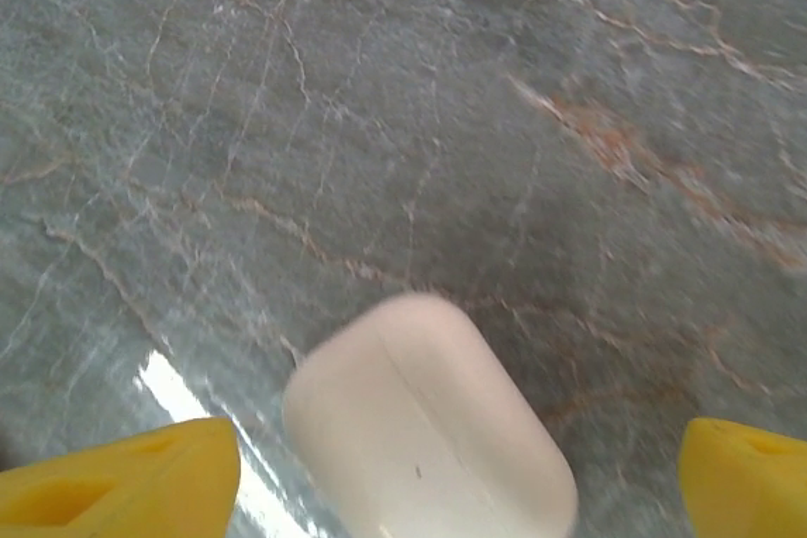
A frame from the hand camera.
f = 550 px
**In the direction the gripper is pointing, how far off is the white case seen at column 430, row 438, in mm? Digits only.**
8

